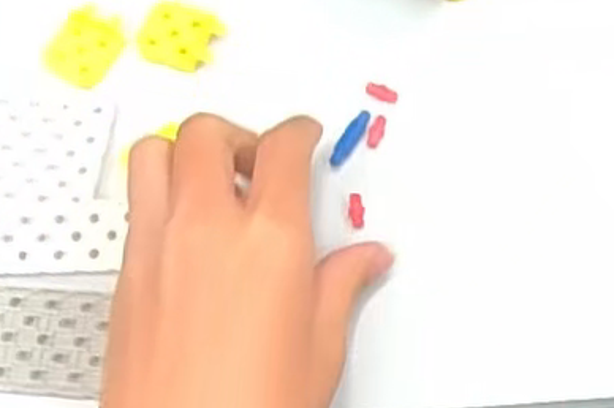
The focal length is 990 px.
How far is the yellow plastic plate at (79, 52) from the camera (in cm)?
37.3
